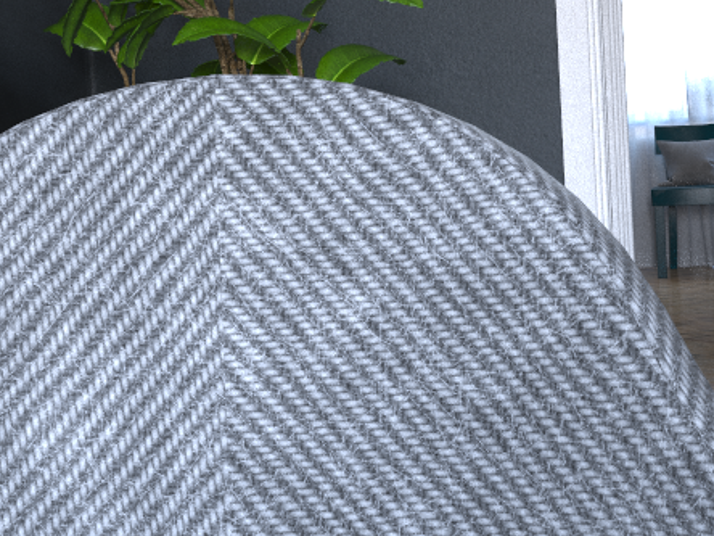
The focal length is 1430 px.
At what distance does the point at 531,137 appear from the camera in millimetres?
3852

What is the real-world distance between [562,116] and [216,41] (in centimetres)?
120

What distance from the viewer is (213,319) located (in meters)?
0.81

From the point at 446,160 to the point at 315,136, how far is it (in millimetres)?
79

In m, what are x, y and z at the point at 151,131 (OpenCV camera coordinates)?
(-0.12, -0.08, 0.82)

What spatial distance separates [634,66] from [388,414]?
25.2ft

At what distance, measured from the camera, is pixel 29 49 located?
3.78 metres

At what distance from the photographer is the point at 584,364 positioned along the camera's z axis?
0.73 metres

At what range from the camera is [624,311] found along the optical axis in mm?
720

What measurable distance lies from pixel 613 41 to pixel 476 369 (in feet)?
13.3

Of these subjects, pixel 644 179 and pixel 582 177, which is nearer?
pixel 582 177

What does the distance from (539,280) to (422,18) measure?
10.6ft

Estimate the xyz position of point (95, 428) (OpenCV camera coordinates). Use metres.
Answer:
(-0.15, 0.09, 0.79)

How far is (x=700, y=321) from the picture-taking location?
5.92 meters

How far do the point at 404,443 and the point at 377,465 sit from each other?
2cm

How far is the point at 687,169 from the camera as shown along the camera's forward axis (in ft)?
25.8

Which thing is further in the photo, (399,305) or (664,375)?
(399,305)

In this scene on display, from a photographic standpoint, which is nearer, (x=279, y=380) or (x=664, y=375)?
(x=664, y=375)

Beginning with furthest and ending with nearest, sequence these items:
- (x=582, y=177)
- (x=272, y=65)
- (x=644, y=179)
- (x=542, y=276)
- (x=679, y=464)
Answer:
(x=644, y=179)
(x=582, y=177)
(x=272, y=65)
(x=542, y=276)
(x=679, y=464)

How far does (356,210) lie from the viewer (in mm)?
801

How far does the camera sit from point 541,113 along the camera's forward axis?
384 cm

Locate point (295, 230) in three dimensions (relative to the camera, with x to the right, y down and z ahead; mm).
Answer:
(-35, -21, 810)

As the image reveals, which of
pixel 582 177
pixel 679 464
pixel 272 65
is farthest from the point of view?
pixel 582 177
